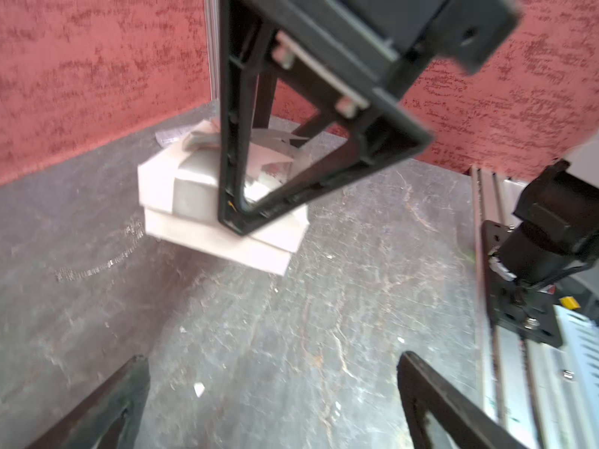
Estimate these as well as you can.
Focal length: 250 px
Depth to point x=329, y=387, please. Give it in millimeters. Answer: Point x=329, y=387 has a depth from the camera of 247 mm.
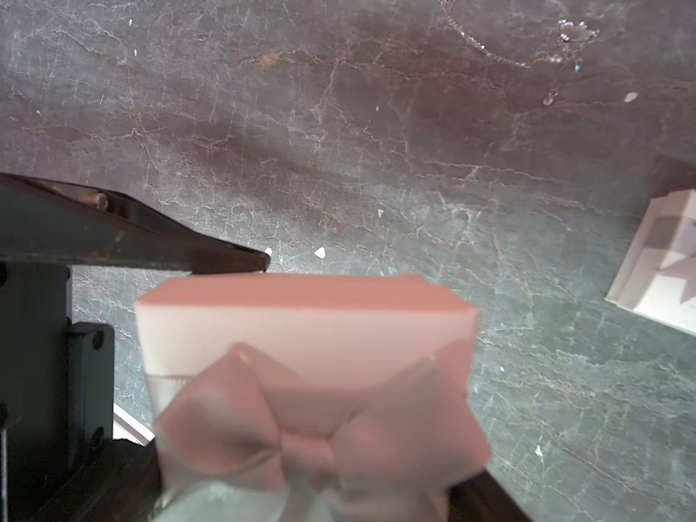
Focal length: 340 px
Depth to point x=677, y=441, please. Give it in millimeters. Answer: Point x=677, y=441 has a depth from the camera of 275 mm.
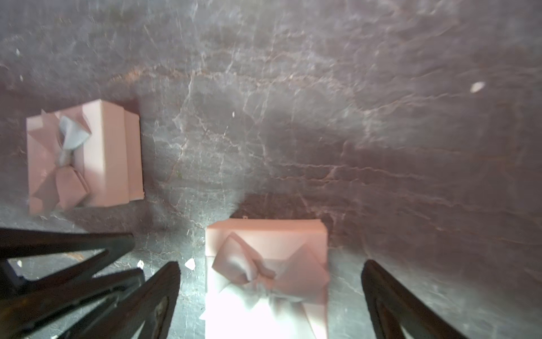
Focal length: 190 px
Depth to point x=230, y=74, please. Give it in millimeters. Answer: Point x=230, y=74 has a depth from the camera of 160 mm.
